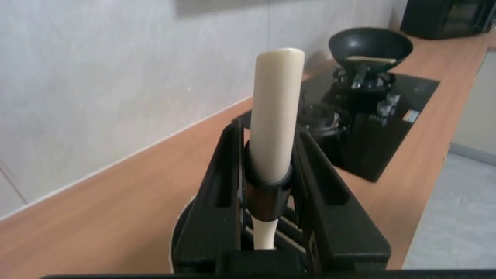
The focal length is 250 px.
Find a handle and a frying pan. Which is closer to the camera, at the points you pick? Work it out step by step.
Handle: at (359, 78), depth ≈ 74.1 cm
Frying pan: at (370, 43), depth ≈ 89.9 cm
Depths: 74.1 < 89.9
Closer: handle
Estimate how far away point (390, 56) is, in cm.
84.1
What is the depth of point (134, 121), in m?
0.619
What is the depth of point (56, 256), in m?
0.395
